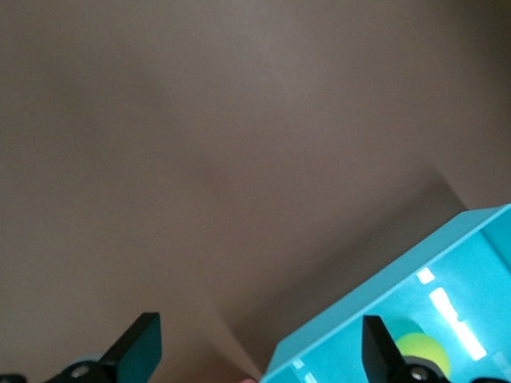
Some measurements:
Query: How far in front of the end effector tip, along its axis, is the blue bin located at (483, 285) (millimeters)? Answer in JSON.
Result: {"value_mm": 253}
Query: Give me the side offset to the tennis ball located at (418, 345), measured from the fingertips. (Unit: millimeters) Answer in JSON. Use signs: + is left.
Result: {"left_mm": -168}
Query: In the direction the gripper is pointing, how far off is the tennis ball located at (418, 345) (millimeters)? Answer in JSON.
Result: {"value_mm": 223}
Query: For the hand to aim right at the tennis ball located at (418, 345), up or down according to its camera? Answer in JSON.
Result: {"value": "down"}
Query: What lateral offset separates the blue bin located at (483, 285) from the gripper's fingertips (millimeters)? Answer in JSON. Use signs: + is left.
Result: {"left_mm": -259}
